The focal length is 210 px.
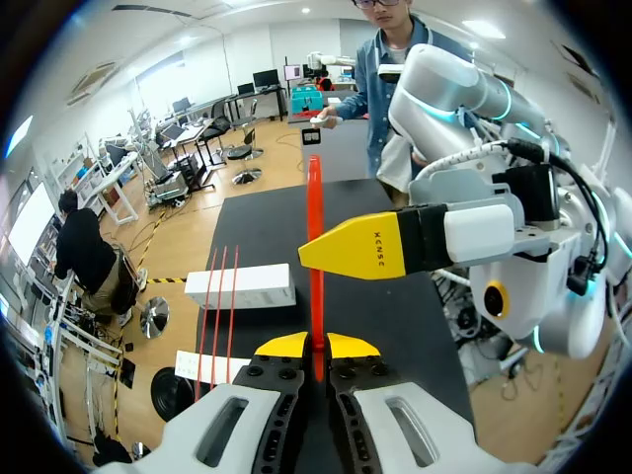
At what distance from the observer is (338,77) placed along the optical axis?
3.77m

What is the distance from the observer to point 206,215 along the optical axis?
2031mm

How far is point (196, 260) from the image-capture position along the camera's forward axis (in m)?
1.64

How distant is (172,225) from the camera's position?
1954 mm

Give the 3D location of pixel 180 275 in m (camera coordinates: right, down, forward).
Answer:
(-1.238, 0.271, 1.531)

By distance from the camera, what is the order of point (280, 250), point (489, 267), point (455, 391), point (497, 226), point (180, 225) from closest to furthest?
point (497, 226) < point (489, 267) < point (455, 391) < point (280, 250) < point (180, 225)

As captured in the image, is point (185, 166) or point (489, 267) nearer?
point (489, 267)

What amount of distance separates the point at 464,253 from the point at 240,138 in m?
4.15

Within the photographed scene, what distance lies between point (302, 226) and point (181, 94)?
570.8cm

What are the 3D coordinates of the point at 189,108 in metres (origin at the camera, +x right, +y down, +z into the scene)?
(-3.257, -3.374, 3.582)

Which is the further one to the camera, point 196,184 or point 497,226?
point 196,184

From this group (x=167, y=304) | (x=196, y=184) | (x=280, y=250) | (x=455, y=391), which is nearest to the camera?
(x=455, y=391)

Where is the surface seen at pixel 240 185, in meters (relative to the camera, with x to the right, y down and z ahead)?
(-0.986, -0.727, 2.369)

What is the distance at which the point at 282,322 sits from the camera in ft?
1.65

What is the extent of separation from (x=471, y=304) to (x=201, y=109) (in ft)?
18.49

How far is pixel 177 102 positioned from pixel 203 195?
12.110 ft

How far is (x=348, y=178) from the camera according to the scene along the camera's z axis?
1957 millimetres

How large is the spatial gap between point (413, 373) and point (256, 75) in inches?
191.99

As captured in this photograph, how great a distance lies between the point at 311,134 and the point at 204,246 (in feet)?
4.56

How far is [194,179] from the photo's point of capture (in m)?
2.33

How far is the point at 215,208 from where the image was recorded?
2.10 metres

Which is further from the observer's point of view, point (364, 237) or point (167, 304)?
point (167, 304)

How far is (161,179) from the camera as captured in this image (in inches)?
78.48
